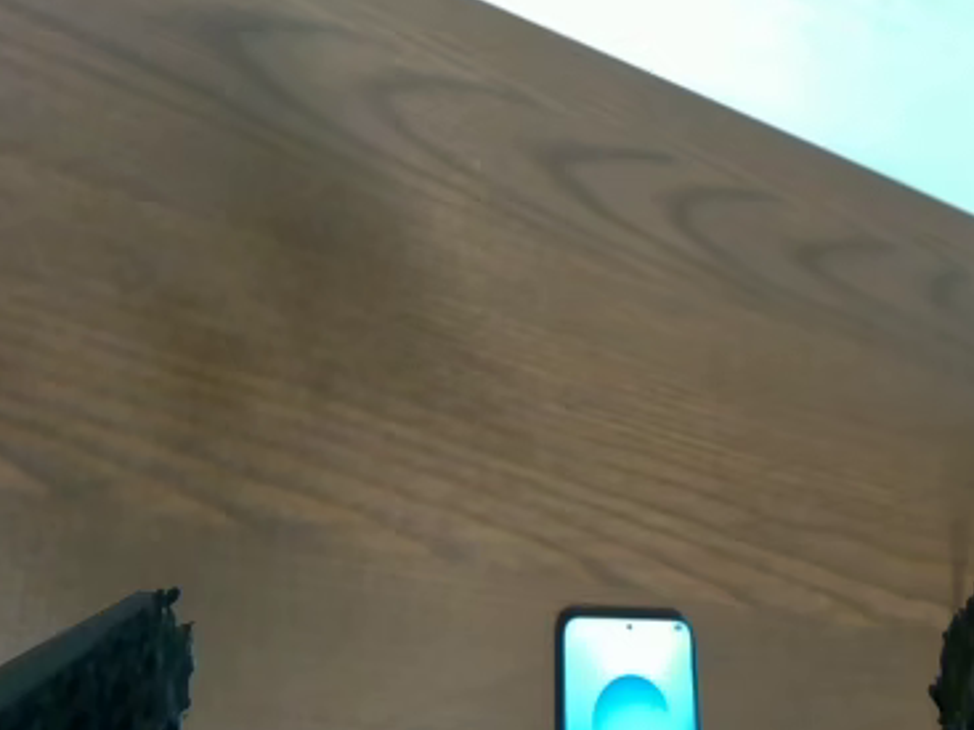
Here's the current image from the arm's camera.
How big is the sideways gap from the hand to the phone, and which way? The side-to-side move that centers the gripper on the phone is 0.027 meters to the right.
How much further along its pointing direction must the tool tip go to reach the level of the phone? In the pointing direction, the distance still to close between the jaws and the phone is 0.220 meters.
